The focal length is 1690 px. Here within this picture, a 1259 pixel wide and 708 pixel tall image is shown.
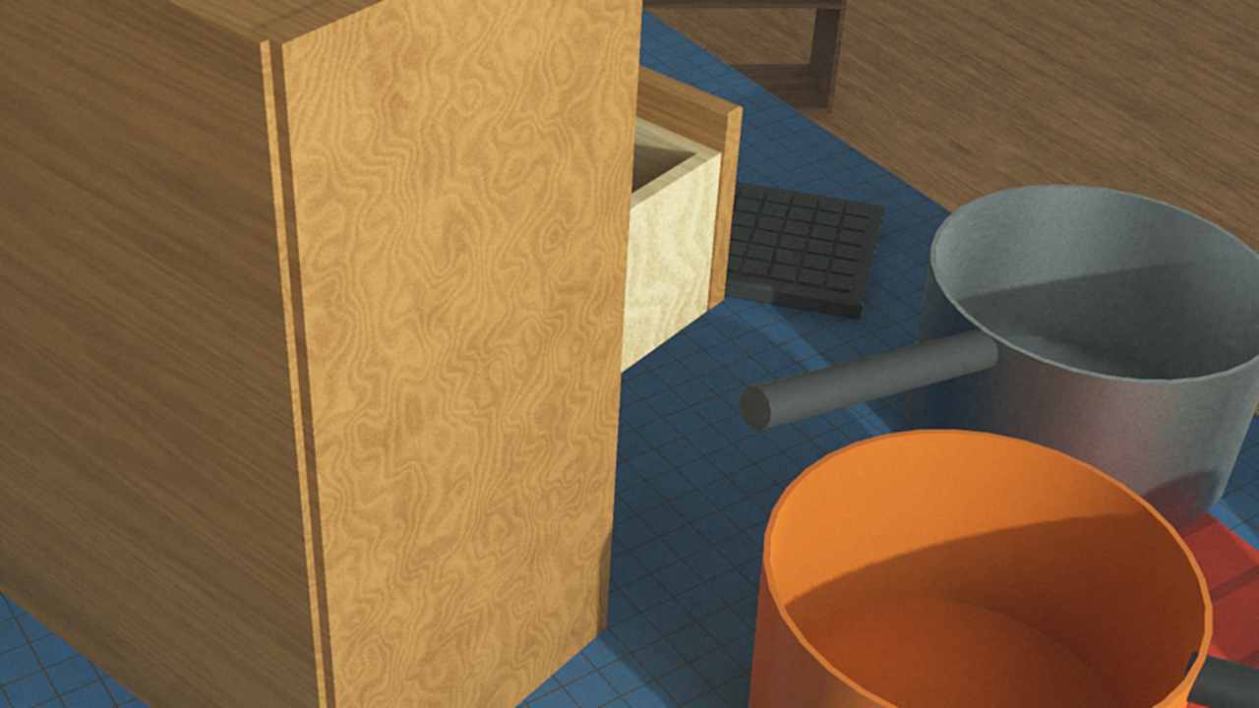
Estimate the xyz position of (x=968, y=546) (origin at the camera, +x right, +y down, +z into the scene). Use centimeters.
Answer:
(17.6, 10.0, 87.9)

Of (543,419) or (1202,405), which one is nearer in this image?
(543,419)

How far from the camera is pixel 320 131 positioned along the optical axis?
1.815 ft

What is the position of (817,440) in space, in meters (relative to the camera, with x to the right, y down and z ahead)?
(0.113, 0.052, 1.014)

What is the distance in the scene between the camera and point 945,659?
0.868 meters

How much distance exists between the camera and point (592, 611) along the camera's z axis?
2.824 ft

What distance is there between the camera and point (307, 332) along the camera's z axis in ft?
1.937

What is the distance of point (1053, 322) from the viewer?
1.095 meters

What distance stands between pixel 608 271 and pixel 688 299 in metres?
0.120

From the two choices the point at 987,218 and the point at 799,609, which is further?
the point at 987,218

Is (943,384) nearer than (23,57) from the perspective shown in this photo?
No

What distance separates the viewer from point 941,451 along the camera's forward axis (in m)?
0.846

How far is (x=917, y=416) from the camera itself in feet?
3.292

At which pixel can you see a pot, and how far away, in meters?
(1080,313), 1.088 meters

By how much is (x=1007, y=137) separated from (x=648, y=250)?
2134mm

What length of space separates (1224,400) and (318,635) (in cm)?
50.3

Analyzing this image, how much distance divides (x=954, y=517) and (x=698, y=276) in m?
0.182

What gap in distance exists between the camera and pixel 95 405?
71.2 centimetres
